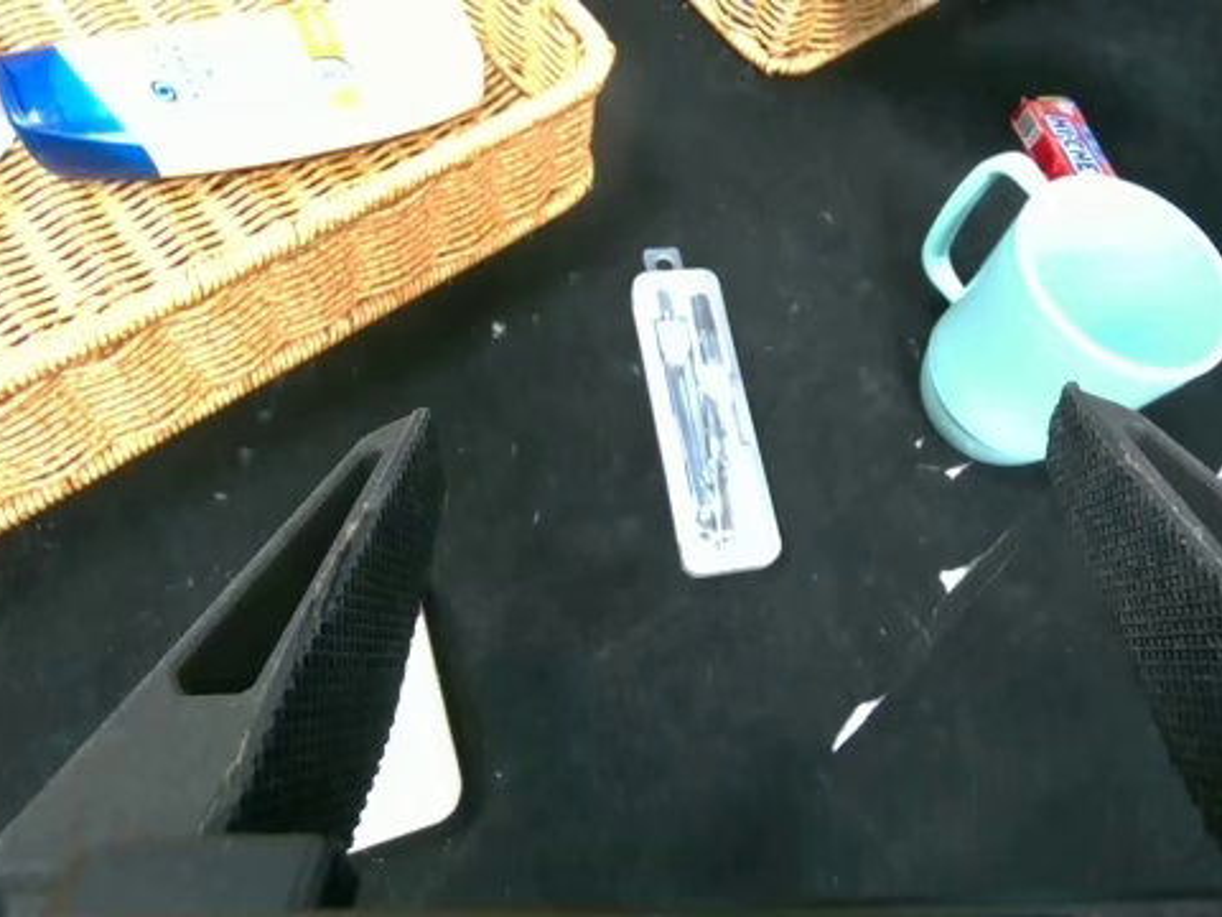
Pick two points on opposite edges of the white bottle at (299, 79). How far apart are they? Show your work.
True size: about 16.4 cm
Endpoints: (16, 127), (481, 50)
Size in pixels = sqrt((481 - 16)^2 + (127 - 50)^2) = 471 px
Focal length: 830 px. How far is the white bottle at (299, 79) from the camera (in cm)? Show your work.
Distance from the camera = focal length * true size / size in pixels = 830 * 16.4 / 471 = 28.9 cm
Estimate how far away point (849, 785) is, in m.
0.281
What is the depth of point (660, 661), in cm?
28.6
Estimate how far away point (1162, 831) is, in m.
0.293
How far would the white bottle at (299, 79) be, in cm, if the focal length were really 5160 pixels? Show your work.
Distance from the camera = focal length * true size / size in pixels = 5160 * 16.4 / 471 = 179.7 cm
